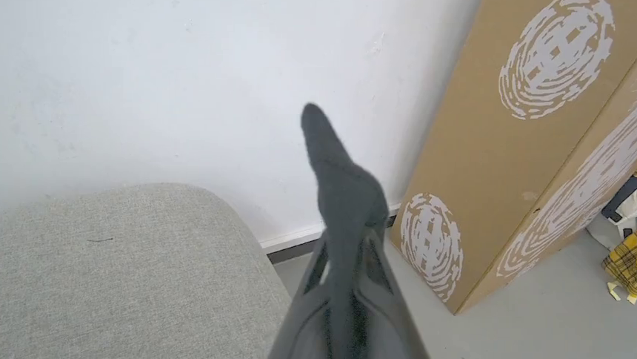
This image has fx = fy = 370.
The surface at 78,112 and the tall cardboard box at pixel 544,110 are 0.60 m apart.
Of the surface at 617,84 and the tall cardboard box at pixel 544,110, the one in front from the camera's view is the surface at 617,84.
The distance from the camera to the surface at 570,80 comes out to 0.45 m.
